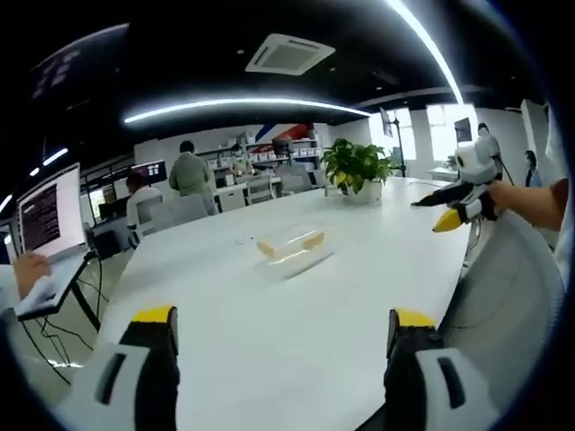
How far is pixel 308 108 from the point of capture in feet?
17.787

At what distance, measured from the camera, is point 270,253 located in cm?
39.3

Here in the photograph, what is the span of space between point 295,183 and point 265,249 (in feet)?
8.547

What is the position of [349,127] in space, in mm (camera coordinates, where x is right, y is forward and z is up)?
(2534, 6375, 3736)

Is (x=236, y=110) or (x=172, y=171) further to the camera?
(x=236, y=110)

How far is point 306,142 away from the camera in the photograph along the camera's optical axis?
6.513m

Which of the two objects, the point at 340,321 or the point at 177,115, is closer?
the point at 340,321

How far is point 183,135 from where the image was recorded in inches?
195.87

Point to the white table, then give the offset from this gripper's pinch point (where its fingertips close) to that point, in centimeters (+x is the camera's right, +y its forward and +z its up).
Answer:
[269, 333], offset (-1.9, 13.1, -11.9)

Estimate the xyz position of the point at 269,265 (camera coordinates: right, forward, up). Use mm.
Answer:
(-35, 464, -105)

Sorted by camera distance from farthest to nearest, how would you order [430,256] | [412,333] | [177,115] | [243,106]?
[243,106] → [177,115] → [430,256] → [412,333]

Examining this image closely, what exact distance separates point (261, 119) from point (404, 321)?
6840 millimetres

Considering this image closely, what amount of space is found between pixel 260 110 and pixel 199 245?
571.1cm

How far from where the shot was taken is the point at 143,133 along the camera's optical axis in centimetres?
404.6

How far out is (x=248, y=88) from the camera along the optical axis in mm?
3397

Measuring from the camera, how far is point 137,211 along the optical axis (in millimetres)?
1763

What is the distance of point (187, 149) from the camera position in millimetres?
2388

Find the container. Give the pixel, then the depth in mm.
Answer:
(292, 249), 394 mm

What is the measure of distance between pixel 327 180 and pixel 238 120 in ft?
18.536
